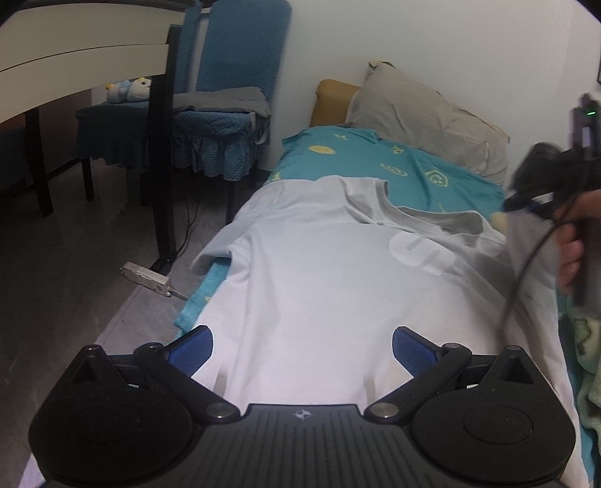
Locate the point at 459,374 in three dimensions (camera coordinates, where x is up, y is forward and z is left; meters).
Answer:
(-0.038, 0.078, -0.053)

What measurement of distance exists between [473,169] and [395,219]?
0.712m

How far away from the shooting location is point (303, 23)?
0.857m

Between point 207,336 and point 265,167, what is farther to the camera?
point 265,167

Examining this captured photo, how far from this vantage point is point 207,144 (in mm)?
830

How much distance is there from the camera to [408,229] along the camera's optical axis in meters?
0.405

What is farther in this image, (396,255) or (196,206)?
(196,206)

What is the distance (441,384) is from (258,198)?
17.05 inches

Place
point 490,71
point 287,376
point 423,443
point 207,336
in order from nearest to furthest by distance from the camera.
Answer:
point 423,443, point 207,336, point 287,376, point 490,71

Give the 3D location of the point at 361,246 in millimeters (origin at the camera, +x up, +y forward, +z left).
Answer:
(22, 366, -77)

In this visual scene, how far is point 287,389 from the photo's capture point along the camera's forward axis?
0.670ft

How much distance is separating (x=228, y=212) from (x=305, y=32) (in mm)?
852

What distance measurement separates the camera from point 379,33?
82.9 cm

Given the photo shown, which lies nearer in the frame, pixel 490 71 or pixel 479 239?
pixel 479 239

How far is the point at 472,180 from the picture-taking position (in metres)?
0.836

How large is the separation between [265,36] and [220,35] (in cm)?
20.5

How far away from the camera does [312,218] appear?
399mm

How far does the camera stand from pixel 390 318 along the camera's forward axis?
0.927 ft

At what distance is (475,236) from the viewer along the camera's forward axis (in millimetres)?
412

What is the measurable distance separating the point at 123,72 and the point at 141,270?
565 mm

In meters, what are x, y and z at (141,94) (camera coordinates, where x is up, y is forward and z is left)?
(0.692, 0.845, 0.663)

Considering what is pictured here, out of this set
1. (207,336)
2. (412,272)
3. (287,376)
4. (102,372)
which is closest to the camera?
(102,372)

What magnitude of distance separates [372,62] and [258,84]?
0.490 metres
